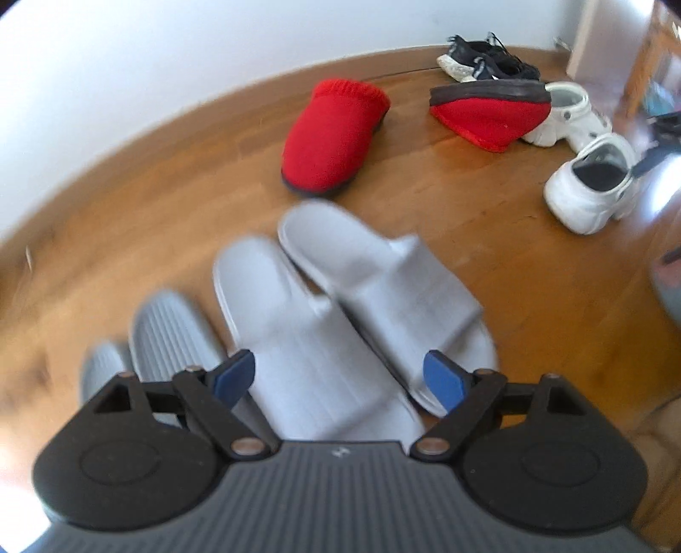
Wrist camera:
Q1. Let me check the distance from point (591, 118) to point (476, 69). [inches]
A1. 8.9

Q2. Estimate how far point (159, 45) lies from the red slipper at (332, 136) in the physical scene. [inches]
A2. 12.5

Q3. Less than 5.3 inches between the lens and point (438, 298)? Reply YES or NO.
A3. NO.

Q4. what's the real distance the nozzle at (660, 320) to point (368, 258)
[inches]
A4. Not found.

